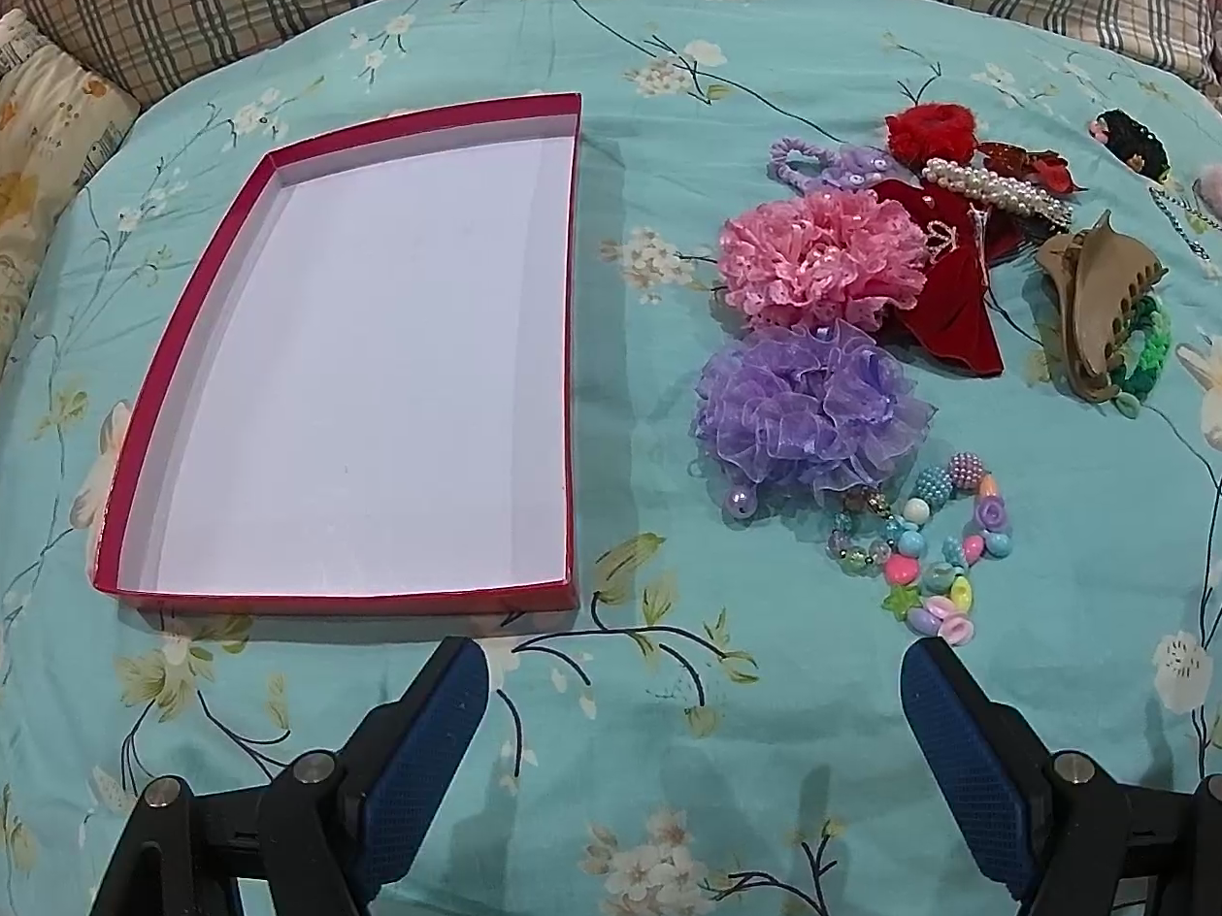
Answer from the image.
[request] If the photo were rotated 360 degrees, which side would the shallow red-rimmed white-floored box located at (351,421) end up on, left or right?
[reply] left
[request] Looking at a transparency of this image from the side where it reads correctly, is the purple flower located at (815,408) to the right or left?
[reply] right
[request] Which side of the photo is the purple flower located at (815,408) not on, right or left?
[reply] left
